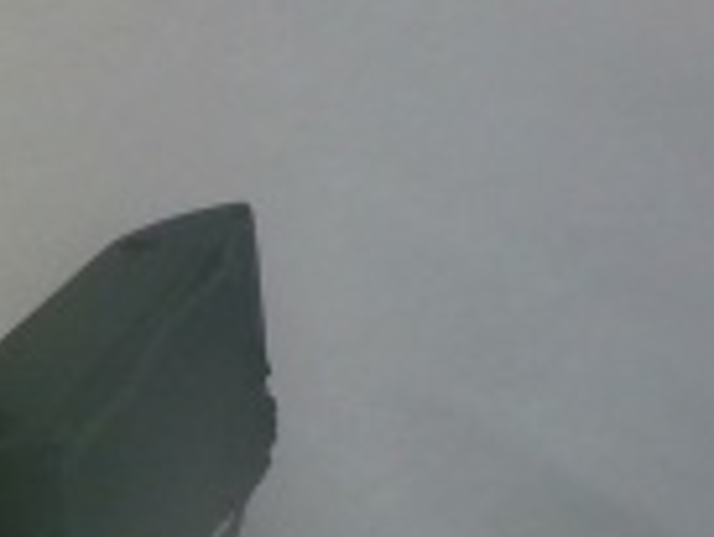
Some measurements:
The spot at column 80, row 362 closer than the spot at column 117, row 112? Yes
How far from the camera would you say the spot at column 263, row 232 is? Looks like 6.3 inches.
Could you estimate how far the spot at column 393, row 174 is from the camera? The spot at column 393, row 174 sits about 6.3 inches away.
